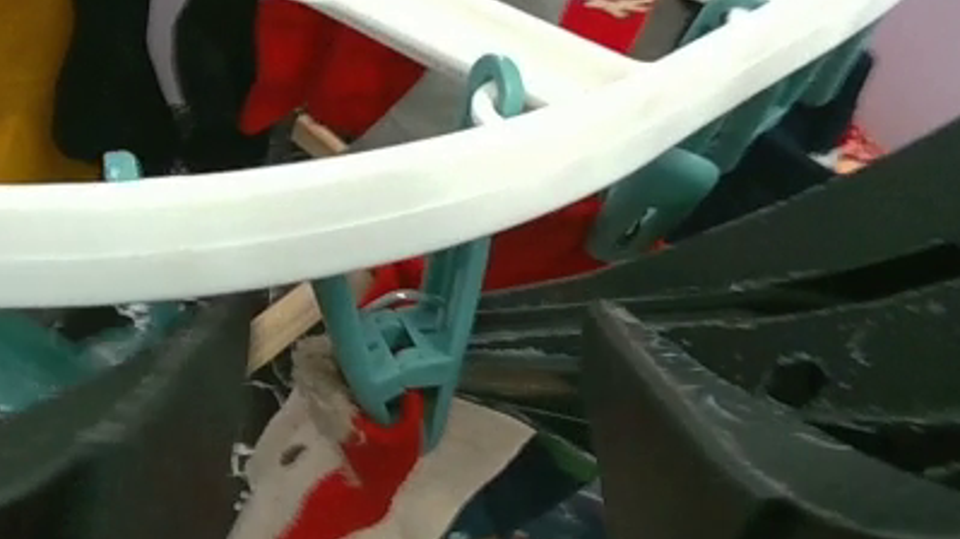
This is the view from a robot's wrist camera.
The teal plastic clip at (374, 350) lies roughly 1cm from the fingertips.
